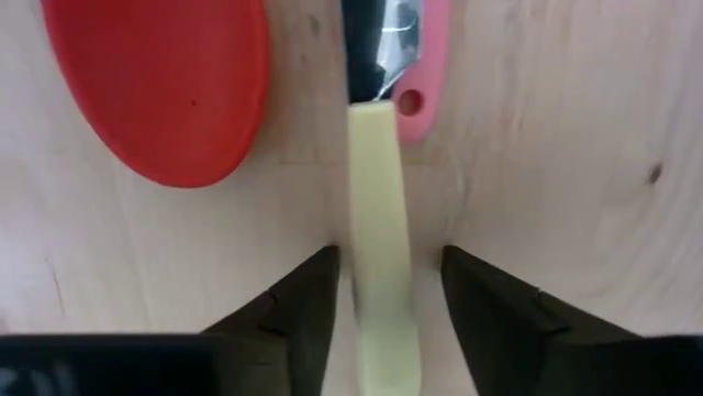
Distance and direction, both horizontal and vertical, from the gripper's aim to the pink handle (mm)? Count right and down as positive.
=> +3, -52
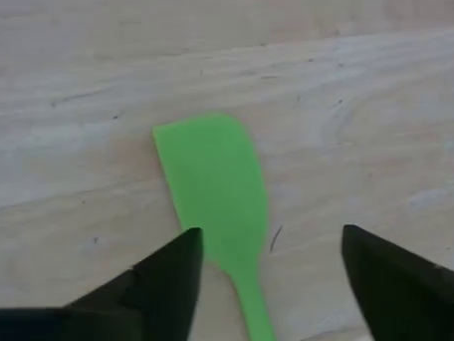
Distance and direction, both horizontal and vertical, from the gripper's aim to the green utensil (mm)? Count right and down as positive.
=> -23, -23
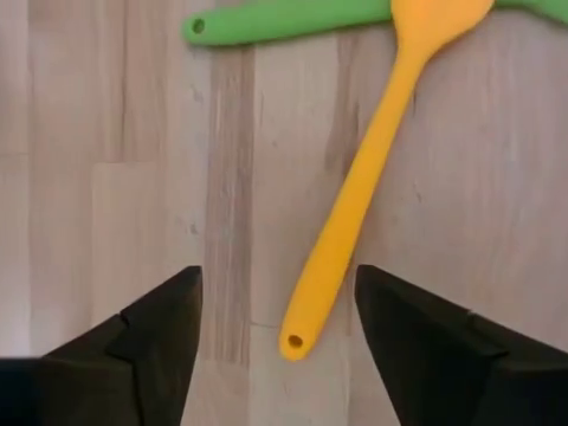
Distance and direction, both horizontal and vertical, from the gripper's aim to the green spatula at column 264, row 19 (mm)? Use signs: + is right and down.
=> +0, -78
